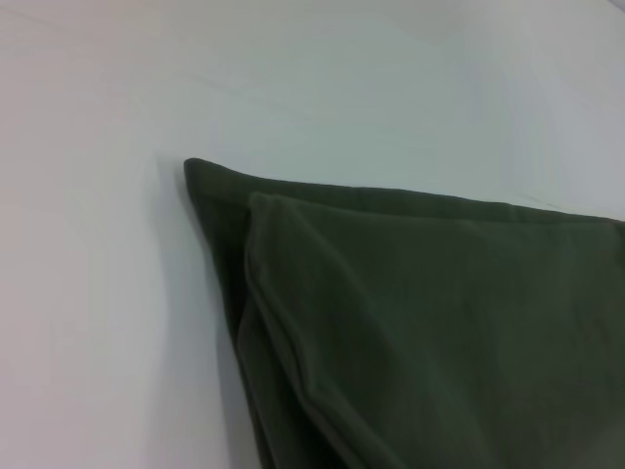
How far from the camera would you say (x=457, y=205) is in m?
0.383

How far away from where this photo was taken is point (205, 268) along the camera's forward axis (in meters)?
0.256

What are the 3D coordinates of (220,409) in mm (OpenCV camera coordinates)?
(-32, 64, 223)

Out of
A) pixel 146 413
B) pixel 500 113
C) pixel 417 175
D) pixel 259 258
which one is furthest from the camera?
pixel 500 113

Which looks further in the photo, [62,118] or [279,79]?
[279,79]

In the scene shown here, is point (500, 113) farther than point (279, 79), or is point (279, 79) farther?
point (500, 113)

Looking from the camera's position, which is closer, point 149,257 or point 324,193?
point 149,257

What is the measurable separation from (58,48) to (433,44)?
13.11 inches

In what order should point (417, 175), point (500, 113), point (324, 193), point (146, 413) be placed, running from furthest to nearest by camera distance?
point (500, 113), point (417, 175), point (324, 193), point (146, 413)

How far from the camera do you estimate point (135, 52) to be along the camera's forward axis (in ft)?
1.017

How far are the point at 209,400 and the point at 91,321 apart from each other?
5.2 centimetres

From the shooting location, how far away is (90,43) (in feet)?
0.973

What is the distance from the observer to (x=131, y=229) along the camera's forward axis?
9.73 inches

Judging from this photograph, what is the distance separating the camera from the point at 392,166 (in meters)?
0.375

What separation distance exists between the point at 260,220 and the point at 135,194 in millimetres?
55

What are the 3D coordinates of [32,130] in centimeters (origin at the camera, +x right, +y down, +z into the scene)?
(-11.3, -4.5, 24.9)

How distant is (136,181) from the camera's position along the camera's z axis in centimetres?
26.3

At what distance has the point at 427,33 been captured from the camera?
0.521 metres

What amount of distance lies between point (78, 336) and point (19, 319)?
0.020 meters

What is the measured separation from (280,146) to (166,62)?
0.245 ft

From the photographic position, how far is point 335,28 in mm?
439

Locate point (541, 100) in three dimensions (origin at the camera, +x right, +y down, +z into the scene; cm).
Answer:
(22.5, -13.2, 57.4)

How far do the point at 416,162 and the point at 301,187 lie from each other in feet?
0.382
